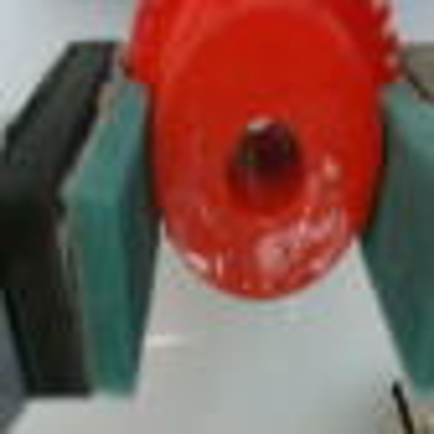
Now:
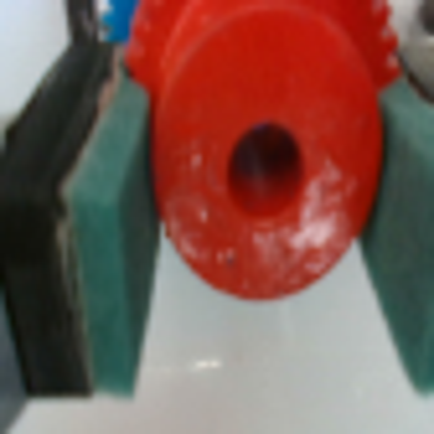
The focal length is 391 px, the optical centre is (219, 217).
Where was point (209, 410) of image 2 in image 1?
out of view
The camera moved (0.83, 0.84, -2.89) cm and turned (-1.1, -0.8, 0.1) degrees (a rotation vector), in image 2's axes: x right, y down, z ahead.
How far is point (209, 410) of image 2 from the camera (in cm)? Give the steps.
Match in image 1: out of view, so can't triangulate
Depth ≈ 38.9 cm
